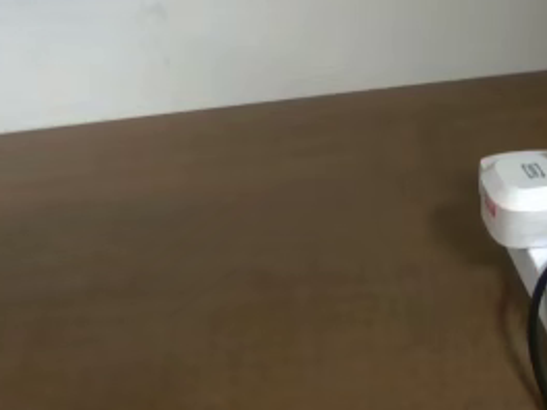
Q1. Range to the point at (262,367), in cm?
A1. ~34.1 cm

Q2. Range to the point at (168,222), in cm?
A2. ~46.8 cm

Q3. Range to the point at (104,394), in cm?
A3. ~33.9 cm

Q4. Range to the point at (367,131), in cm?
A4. ~54.5 cm

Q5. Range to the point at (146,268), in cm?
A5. ~42.5 cm

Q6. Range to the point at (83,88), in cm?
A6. ~61.4 cm

